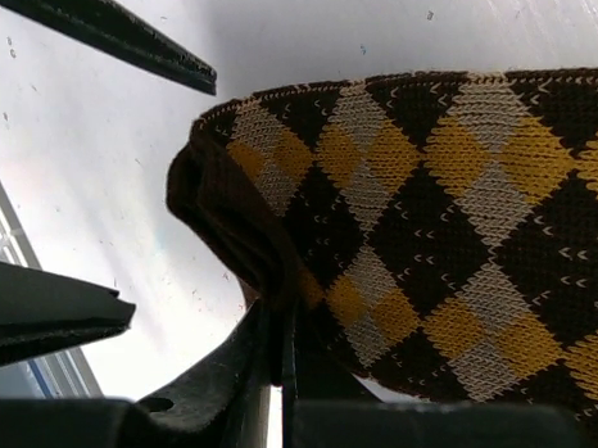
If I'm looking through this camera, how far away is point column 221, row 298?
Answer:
182 mm
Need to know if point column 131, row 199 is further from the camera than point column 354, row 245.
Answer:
Yes
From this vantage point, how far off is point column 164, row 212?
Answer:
188 mm
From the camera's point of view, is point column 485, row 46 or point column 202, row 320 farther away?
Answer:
Point column 202, row 320
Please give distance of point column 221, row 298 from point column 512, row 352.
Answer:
107 mm
